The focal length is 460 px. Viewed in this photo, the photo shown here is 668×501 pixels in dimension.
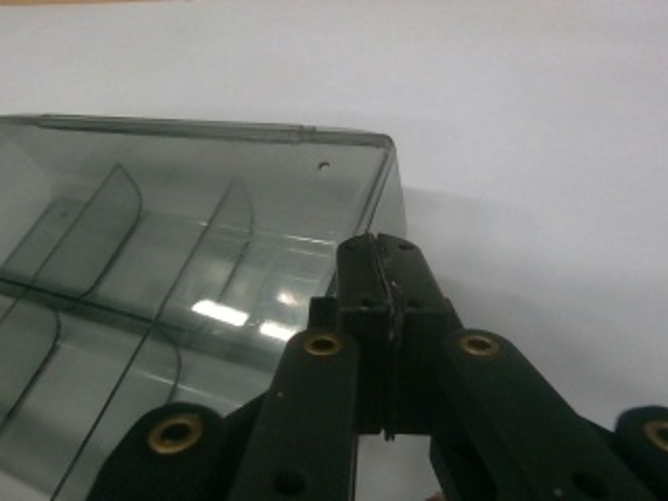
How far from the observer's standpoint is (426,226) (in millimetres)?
168

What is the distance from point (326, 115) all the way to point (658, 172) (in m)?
0.14

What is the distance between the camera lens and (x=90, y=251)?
0.20m

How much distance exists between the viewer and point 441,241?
163 millimetres

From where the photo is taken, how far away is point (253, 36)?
27.4 centimetres

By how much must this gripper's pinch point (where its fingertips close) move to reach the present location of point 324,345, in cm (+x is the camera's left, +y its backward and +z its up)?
(0.9, 4.1, -0.8)

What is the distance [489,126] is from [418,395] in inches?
5.63

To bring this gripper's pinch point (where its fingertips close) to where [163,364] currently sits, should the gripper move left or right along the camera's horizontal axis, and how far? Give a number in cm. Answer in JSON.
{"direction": "left", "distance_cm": 6.9}

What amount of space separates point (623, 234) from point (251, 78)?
19.4 cm

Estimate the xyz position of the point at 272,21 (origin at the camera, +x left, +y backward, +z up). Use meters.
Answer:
(0.038, -0.278, 0.141)

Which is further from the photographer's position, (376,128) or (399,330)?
(376,128)

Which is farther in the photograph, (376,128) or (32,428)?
(376,128)

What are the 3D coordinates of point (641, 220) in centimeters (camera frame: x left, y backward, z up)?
(-10.2, -15.0, 1.0)

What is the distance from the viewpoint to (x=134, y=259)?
0.633 feet

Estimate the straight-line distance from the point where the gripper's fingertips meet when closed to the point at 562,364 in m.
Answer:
0.07

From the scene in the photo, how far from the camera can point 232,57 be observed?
26.5 centimetres

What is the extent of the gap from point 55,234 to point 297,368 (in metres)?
0.20

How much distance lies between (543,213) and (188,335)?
13.5 cm

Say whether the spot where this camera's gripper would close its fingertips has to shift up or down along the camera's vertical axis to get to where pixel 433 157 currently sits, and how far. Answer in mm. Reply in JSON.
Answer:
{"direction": "up", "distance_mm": 44}

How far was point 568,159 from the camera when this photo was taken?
17.0 cm

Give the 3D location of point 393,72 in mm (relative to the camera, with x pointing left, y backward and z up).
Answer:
(-29, -223, 88)

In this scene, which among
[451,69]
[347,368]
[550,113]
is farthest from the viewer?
[451,69]

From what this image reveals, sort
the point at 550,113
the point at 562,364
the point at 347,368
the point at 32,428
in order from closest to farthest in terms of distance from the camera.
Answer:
the point at 347,368, the point at 562,364, the point at 32,428, the point at 550,113

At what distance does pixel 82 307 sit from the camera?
18.5 cm

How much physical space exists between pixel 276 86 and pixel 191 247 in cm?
10.3

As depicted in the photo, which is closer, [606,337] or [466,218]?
[606,337]

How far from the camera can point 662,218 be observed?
0.489ft
